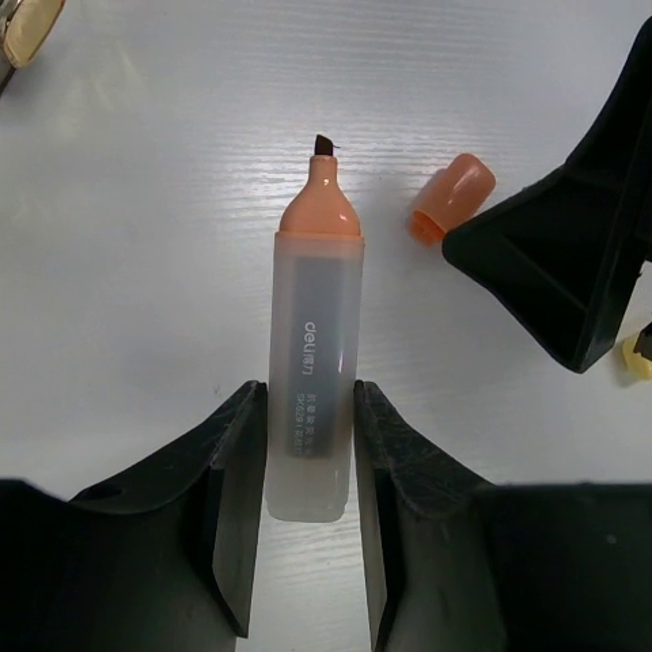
### When you look at this photo, can you tell me which of the two, the orange cap or the orange highlighter at (319, 241), is positioned farther away from the camera that took it? Reply in plain English.
The orange cap lies farther out.

### Teleop here, how wide is the orange highlighter at (319, 241) so I can set the jaws, in mm? Reply in plain English.
I'd put it at 23mm.

### Give the 3D distance separating the orange cap at (455, 193) and the orange highlighter at (319, 241). (Unit: mm) Reply in plain English.
Somewhere around 130mm.

### The orange highlighter at (319, 241) — real length, in mm? Reply in plain English.
Around 105mm, longest side.

